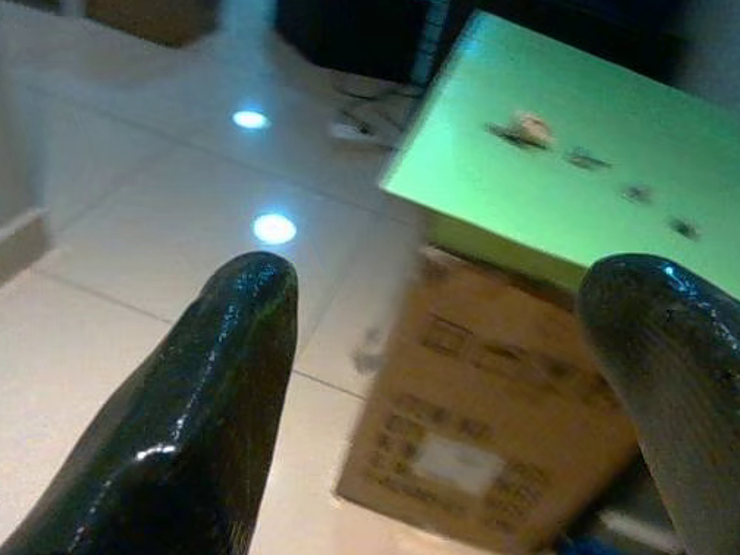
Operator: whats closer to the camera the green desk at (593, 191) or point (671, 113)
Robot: It's the green desk at (593, 191).
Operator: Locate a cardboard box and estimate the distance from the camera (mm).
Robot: (498, 414), 656 millimetres
